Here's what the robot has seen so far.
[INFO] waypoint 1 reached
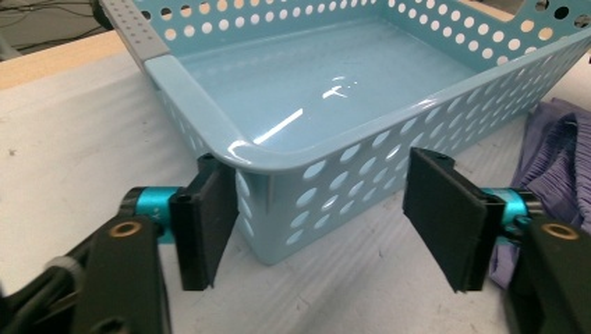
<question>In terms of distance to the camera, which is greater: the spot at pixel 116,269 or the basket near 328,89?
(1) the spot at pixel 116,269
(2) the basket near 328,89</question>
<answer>(2) the basket near 328,89</answer>
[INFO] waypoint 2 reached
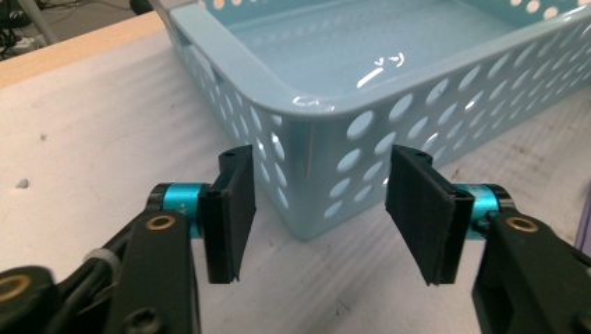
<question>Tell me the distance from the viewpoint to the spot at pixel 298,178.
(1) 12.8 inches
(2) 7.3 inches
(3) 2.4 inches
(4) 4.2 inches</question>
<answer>(4) 4.2 inches</answer>
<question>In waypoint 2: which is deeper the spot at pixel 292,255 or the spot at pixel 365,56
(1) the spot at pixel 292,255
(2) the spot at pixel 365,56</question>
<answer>(2) the spot at pixel 365,56</answer>
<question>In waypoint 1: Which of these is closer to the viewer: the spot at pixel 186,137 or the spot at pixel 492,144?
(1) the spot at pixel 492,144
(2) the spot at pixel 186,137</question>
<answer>(2) the spot at pixel 186,137</answer>
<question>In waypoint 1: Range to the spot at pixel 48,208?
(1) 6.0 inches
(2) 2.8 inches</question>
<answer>(1) 6.0 inches</answer>
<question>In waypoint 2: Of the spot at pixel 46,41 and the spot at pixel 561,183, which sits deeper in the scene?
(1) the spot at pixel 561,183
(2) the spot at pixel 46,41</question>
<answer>(2) the spot at pixel 46,41</answer>
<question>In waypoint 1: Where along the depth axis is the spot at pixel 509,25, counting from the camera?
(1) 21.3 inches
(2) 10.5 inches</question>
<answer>(2) 10.5 inches</answer>
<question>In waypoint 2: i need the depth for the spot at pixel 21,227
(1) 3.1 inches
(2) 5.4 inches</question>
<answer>(2) 5.4 inches</answer>
